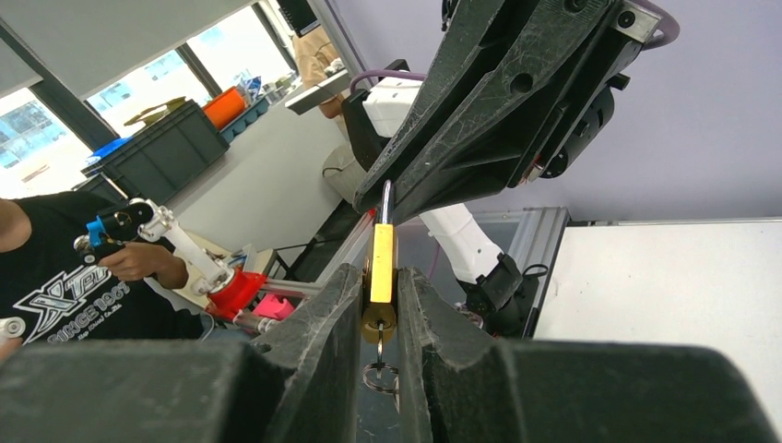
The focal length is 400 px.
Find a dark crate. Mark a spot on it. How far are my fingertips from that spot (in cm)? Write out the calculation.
Where the fingertips would meet: at (381, 268), depth ~ 14.9 cm
Dark crate: at (170, 152), depth ~ 201.2 cm
Ahead = object depth - fingertip depth = 201.2 - 14.9 = 186.3 cm
Right of the fingertips ~ -110.6 cm
Down from the fingertips ~ -35.8 cm
Straight-line distance = sqrt(ahead**2 + right**2 + down**2) = sqrt(186.3**2 + (-110.6)**2 + (-35.8)**2) = 219.6 cm
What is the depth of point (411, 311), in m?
0.094
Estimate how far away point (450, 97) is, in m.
0.165
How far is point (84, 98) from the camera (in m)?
2.024
